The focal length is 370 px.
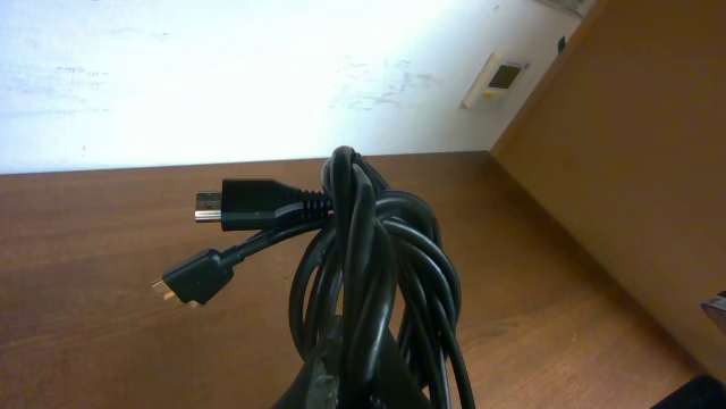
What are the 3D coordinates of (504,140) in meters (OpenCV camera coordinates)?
(0.386, -0.178, 1.011)

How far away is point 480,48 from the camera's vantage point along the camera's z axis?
2.350 feet

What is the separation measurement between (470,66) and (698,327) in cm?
68.4

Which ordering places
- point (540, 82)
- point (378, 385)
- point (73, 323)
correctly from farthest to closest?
point (540, 82), point (73, 323), point (378, 385)

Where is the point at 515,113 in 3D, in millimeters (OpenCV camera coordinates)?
(396, -240, 958)

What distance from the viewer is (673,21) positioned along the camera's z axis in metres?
0.70

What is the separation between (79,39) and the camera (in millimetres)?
394

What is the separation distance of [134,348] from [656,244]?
93.2 cm

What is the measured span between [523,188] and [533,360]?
0.52 metres

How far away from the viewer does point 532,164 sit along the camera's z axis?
37.68 inches

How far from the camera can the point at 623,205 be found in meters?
0.80

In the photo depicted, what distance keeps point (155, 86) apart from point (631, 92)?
88.6 cm

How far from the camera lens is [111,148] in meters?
0.50

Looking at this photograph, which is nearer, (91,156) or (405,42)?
(91,156)

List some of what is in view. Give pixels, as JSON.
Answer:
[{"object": "gold-tipped plug", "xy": [182, 283]}, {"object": "black plug", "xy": [255, 205]}]

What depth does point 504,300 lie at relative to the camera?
630 mm

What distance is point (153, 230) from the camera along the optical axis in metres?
0.48
